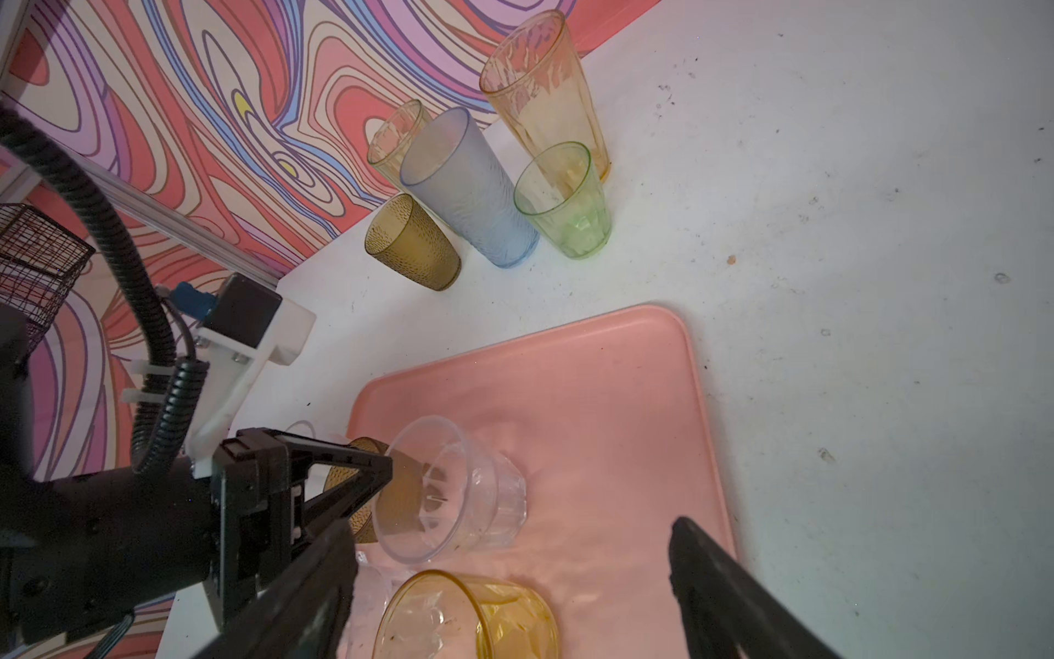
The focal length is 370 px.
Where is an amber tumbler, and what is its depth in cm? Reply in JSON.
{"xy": [408, 243], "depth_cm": 39.1}
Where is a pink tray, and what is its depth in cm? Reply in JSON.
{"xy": [583, 396], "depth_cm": 29.7}
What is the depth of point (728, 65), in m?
0.358
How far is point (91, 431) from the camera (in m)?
0.558
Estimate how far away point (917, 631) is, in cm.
16.5
